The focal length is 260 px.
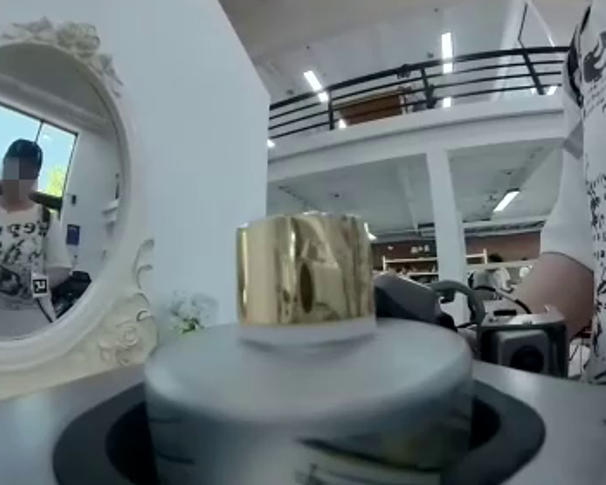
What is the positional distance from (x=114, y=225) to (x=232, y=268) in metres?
0.430

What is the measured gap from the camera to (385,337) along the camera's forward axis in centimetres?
8.3

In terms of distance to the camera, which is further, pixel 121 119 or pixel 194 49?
pixel 194 49

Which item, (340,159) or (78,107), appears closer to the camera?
(78,107)

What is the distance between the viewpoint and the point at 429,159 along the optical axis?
2508mm

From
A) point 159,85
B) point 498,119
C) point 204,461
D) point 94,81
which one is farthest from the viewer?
point 498,119

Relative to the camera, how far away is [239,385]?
63 mm

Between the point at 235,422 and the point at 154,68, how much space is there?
834mm

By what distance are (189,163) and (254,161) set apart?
408 mm

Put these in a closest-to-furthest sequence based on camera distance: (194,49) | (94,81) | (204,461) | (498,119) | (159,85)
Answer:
(204,461) < (94,81) < (159,85) < (194,49) < (498,119)

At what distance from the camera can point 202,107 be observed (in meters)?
0.774

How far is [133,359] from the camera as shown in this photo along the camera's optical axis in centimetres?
49.8

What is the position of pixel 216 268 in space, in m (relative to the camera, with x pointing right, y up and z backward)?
(-0.278, -0.085, -0.816)

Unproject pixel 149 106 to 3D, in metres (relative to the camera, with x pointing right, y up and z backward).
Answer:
(-0.404, 0.352, -0.574)

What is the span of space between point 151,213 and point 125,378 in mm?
610

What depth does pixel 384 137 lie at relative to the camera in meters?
2.747

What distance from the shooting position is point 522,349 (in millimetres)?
104

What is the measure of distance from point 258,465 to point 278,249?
59 millimetres

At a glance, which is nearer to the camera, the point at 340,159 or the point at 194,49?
the point at 194,49

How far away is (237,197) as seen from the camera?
0.957 m

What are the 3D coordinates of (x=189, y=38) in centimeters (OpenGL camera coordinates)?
(-39.0, 68.4, -69.6)

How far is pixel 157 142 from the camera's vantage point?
0.606 metres

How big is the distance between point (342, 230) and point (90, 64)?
27.27 inches
